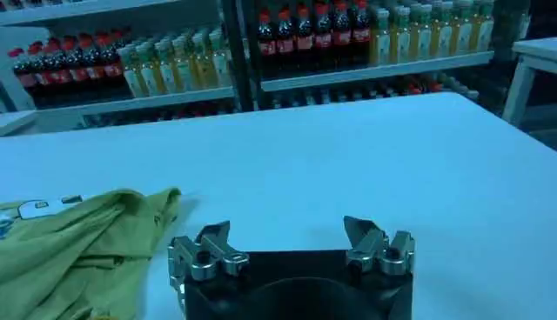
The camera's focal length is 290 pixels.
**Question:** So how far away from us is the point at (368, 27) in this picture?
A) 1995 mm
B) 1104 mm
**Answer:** B) 1104 mm

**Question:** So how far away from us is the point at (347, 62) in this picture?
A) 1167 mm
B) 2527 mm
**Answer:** A) 1167 mm

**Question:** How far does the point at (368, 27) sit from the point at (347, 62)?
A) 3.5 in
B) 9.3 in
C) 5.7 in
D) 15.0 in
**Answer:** C) 5.7 in

